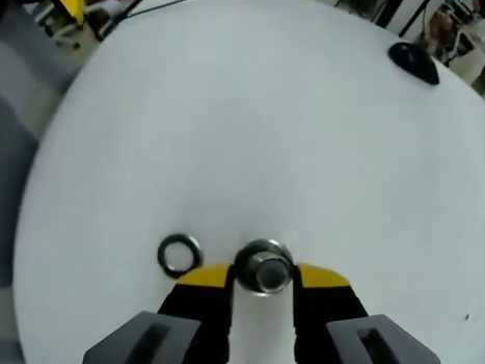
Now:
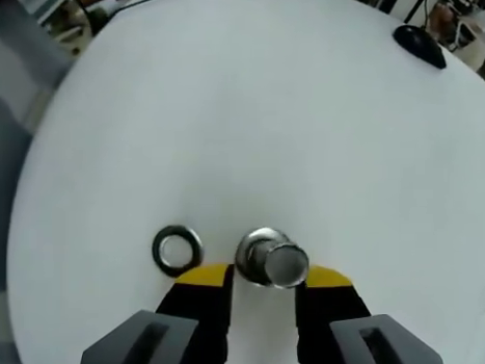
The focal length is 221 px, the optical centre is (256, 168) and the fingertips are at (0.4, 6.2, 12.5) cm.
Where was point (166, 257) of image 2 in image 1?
[170, 261]
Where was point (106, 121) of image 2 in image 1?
[113, 132]
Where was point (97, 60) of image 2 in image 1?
[102, 69]
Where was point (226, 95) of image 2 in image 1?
[227, 111]
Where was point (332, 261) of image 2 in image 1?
[329, 262]
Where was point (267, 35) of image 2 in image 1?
[266, 53]
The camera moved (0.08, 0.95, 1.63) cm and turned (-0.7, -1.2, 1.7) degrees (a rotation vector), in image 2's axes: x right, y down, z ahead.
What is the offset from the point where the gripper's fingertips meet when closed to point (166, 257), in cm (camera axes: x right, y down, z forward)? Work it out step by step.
In image 1: (170, 261)
Lens distortion: large, but it mostly cancels out here
Corrected for the turn = (170, 261) rotated by (0.7, 1.2, -1.7) degrees = (178, 260)
Parallax in x = 178 − 166 = 12 px
Pixels from centre = 178 − 256 = -78 px
Depth = (focal length × move right − pixels from centre × move ahead) ÷ parallax = (221 × 0.08 − (-78) × 1.63) ÷ 12 = (17.68 − (-127.14)) ÷ 12 = 144.82 ÷ 12 = 12.1 cm
Right of the camera ≈ -5.6 cm
Down from the camera ≈ 5.5 cm
From the fingertips = (right, down, depth) − fingertips = (-5.6, 5.5, 12.1) − (0.4, 6.2, 12.5) = (-6.0, -0.7, -0.4) cm
Would the fingertips close on that exact spot? no
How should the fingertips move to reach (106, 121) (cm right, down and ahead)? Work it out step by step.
In image 1: (113, 132)
Lens distortion: too large to triangulate
Depth ≈ 15.5 cm
Right of the camera ≈ -12.9 cm
Down from the camera ≈ -4.1 cm
From the fingertips = (right, down, depth) − fingertips = (-12.9, -4.1, 15.5) − (0.4, 6.2, 12.5) = (-13.3, -10.3, 3.0) cm
Would the fingertips close on that exact spot? no
